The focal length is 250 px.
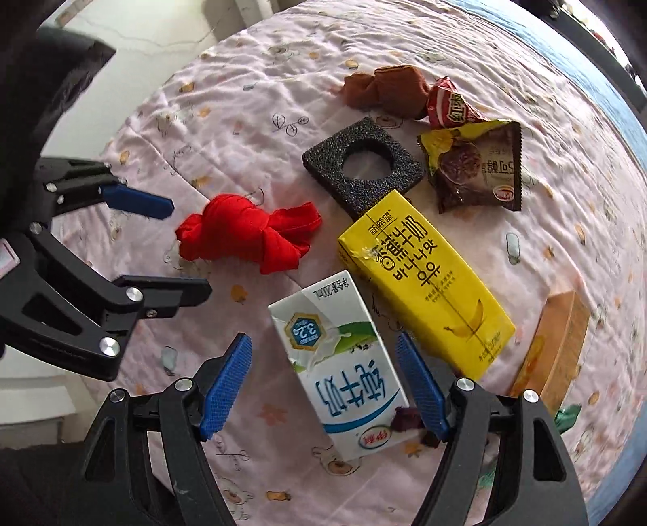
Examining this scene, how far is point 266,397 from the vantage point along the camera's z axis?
164 mm

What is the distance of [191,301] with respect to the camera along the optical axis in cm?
11.8

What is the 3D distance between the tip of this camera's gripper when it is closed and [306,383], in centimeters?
2.9

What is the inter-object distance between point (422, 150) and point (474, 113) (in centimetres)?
5.9

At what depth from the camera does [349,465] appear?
0.148 meters

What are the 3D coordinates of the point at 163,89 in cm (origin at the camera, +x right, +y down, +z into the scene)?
(-23.2, -26.7, 23.2)

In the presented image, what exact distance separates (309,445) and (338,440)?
0.151 ft

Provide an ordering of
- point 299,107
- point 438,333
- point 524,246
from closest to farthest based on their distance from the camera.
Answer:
point 438,333 < point 524,246 < point 299,107

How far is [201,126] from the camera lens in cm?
21.2

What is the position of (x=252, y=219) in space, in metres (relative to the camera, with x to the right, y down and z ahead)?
(-0.043, -0.032, 0.148)

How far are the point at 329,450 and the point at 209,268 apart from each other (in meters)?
0.170

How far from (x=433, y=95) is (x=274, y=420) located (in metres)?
0.291

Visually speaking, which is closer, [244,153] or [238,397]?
[238,397]

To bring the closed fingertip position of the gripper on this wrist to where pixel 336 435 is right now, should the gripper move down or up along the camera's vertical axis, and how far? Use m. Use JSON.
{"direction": "down", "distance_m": 0.061}

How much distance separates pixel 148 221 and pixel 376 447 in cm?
26.8

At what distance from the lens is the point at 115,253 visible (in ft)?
0.649

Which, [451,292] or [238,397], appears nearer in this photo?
[451,292]

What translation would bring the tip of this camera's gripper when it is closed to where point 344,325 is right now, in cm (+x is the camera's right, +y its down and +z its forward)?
(1.1, -0.7, 0.4)

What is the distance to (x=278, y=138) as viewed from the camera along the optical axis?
7.80 inches

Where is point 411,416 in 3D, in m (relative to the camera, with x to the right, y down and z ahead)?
(0.049, 0.078, 0.112)

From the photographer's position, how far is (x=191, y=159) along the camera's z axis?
0.206 m

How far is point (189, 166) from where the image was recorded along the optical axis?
0.204 m

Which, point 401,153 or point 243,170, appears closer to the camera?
point 401,153

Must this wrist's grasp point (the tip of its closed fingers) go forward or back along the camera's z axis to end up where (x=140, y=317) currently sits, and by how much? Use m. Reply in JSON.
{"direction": "back", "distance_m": 0.046}

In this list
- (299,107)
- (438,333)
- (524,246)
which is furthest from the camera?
(299,107)

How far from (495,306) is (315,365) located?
0.371 feet

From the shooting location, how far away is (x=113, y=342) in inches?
2.35
